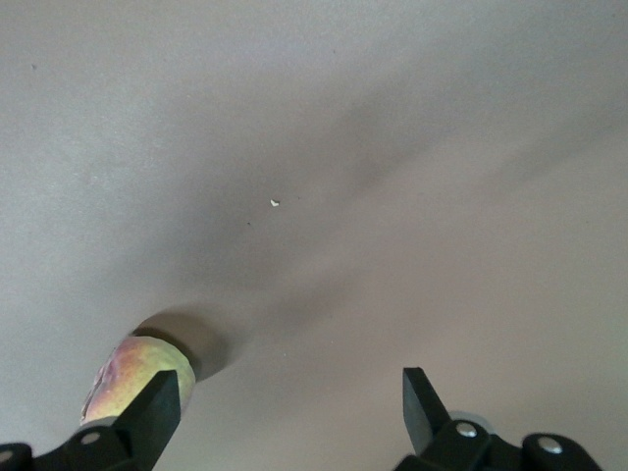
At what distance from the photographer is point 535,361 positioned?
1.065 feet

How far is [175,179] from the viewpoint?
0.240 meters

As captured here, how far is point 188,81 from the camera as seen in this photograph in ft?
0.701

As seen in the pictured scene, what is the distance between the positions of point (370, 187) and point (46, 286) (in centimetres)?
24.5

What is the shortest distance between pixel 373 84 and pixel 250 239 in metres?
0.127

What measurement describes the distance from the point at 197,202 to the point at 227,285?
67mm

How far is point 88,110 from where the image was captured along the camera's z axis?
0.220 metres

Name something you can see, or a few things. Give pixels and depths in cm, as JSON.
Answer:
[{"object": "peach", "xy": [121, 379], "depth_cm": 25.1}]

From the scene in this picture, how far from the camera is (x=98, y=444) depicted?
100mm

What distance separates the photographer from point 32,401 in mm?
333

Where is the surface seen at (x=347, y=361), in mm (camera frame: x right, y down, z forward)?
(27, 105, 320)

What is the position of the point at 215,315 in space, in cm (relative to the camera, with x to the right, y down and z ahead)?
(-7.8, 6.1, 29.4)

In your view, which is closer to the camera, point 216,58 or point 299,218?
point 216,58

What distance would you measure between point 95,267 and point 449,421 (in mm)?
255

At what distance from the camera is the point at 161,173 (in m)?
0.238

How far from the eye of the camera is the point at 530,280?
0.929ft

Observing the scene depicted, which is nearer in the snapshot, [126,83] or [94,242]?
[126,83]

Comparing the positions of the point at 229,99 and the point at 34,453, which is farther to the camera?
the point at 34,453
